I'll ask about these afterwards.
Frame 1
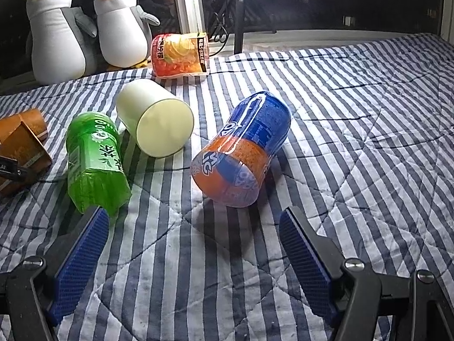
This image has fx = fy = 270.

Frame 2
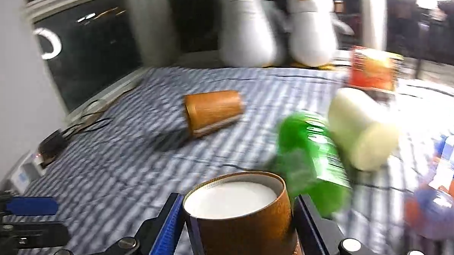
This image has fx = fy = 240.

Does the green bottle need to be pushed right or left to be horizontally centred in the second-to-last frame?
right
